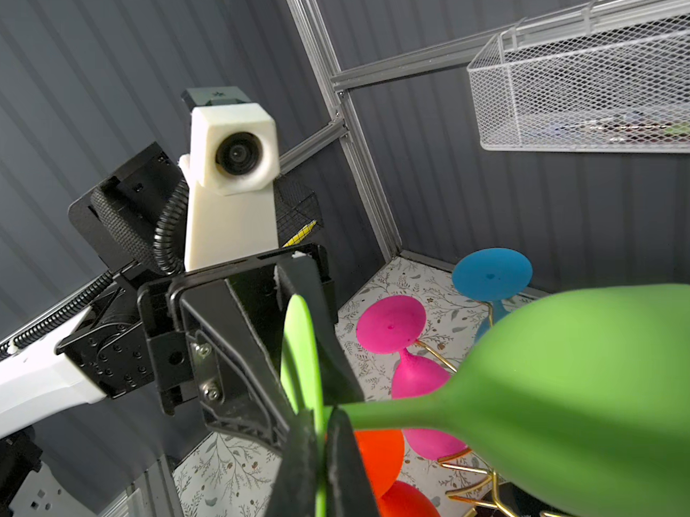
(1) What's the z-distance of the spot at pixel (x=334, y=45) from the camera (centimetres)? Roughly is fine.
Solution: approximately 78 cm
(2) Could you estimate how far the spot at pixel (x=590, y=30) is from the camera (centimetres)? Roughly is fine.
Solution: approximately 42 cm
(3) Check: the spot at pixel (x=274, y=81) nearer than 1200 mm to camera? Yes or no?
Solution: yes
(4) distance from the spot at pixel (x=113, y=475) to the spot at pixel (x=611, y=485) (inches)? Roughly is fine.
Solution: approximately 35 in
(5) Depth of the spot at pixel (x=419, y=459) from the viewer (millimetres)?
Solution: approximately 586 mm
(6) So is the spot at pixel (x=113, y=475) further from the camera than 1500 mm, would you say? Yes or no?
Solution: no
